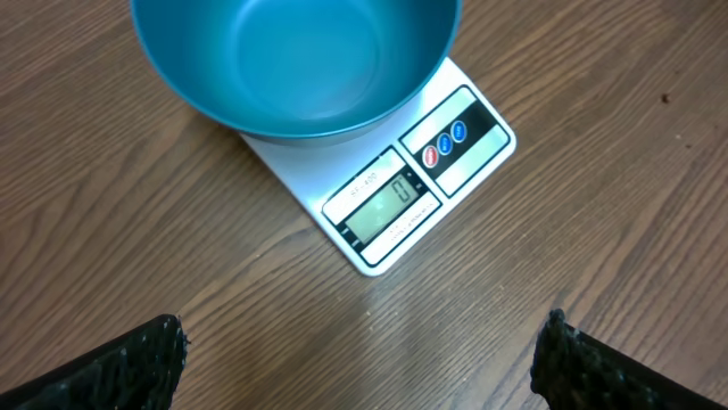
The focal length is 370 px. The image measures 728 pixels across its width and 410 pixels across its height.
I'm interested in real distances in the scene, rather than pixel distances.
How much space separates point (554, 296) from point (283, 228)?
8.01 inches

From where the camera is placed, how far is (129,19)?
0.947 feet

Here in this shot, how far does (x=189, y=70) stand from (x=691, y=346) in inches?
15.28

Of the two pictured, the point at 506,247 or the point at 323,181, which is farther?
the point at 506,247

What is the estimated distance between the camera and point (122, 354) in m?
0.07

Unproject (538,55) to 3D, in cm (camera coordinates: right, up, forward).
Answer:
(14.4, 12.5, 30.4)

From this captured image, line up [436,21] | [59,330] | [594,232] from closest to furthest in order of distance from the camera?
1. [436,21]
2. [59,330]
3. [594,232]

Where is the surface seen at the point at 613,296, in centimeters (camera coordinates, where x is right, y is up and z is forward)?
(18.5, -6.7, 27.2)

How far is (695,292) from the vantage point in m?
0.28

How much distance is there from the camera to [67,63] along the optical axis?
0.28 metres

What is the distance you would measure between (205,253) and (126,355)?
197 mm

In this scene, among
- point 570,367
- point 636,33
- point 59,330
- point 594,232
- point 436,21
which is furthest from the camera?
point 636,33

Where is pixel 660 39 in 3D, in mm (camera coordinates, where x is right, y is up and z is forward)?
(254, 143, 315)

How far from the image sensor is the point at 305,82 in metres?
0.24

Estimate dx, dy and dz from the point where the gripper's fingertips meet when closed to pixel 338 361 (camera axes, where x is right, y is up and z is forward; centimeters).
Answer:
(-1.7, -7.2, 15.6)

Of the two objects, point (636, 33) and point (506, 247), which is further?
point (636, 33)

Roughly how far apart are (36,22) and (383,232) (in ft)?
1.03

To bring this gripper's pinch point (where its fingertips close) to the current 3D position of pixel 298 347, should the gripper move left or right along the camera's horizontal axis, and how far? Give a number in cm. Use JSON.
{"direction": "left", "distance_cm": 4.5}

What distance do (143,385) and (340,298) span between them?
0.602ft

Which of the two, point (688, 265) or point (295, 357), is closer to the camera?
point (295, 357)

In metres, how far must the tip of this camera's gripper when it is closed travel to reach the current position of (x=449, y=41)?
0.15

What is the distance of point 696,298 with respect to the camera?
0.28 meters

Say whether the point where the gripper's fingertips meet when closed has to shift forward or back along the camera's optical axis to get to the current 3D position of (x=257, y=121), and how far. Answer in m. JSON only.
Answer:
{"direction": "forward", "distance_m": 0.134}

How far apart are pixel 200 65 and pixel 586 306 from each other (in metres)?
0.31

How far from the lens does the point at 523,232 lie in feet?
0.91

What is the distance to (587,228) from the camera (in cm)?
28.0

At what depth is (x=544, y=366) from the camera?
0.09m
